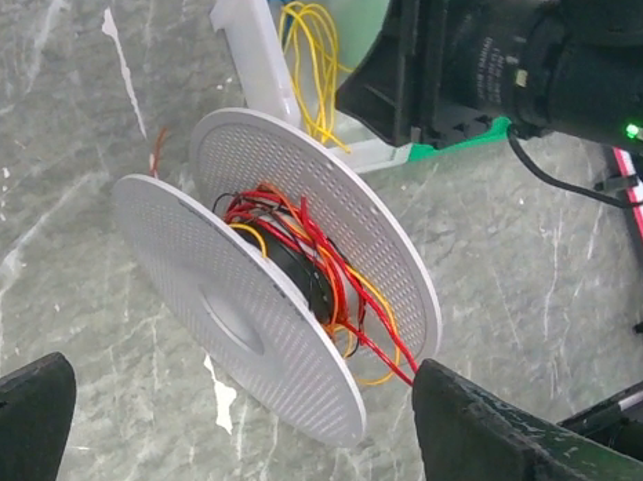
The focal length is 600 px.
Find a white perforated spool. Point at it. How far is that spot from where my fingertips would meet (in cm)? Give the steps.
Where the fingertips would meet: pixel (241, 364), depth ≈ 14.9 cm
White perforated spool: pixel (232, 298), depth ≈ 31.3 cm
Forward = object depth − fingertip depth = 31.3 − 14.9 = 16.4 cm
Right of the fingertips ≈ -1.2 cm
Down from the fingertips ≈ -1.5 cm
Total distance = √(forward² + right² + down²) = √(16.4² + (-1.2)² + (-1.5)²) = 16.5 cm
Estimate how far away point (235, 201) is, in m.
0.353
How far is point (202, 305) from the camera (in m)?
0.371
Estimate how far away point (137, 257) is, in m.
0.396
